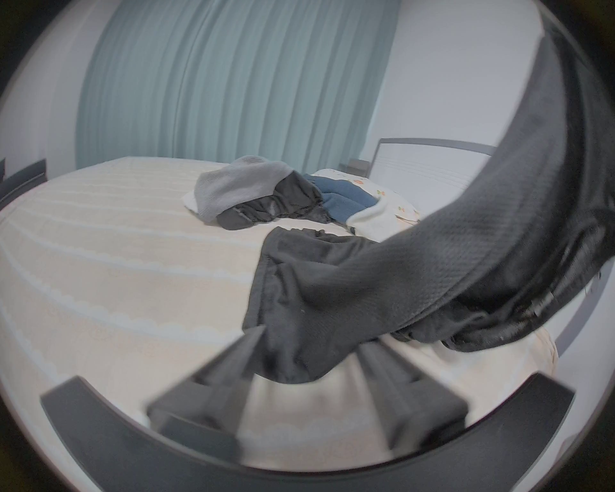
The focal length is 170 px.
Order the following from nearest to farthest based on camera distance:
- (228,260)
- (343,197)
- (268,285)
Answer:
(268,285), (228,260), (343,197)

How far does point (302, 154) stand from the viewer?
135.5 cm

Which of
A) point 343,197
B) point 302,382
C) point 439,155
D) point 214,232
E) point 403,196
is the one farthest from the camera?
point 403,196

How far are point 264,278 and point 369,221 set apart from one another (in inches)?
9.97

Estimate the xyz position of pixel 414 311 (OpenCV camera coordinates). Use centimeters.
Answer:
(6.1, 3.7, 8.0)

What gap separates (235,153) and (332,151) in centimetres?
87.0

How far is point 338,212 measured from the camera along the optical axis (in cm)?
39.3

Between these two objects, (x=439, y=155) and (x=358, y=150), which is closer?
(x=439, y=155)

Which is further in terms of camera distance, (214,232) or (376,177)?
(376,177)

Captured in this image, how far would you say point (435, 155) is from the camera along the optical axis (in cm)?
63.3

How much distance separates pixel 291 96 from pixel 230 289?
61.48 inches

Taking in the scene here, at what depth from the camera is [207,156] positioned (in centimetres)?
120.7

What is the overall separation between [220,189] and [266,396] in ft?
0.91

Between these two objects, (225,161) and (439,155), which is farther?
(225,161)

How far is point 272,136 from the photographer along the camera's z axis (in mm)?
1230

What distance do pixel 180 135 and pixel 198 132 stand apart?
17.4 centimetres

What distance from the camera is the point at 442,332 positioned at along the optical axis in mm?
116

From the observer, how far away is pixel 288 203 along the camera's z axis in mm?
356

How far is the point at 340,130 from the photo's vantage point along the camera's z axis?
1.32 meters

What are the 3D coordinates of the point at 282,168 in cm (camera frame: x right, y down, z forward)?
(-4.9, -15.2, 30.8)

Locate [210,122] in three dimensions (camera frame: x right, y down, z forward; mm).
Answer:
(-798, -1020, 1064)

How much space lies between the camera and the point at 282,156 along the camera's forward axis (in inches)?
52.60

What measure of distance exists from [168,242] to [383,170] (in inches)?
48.25
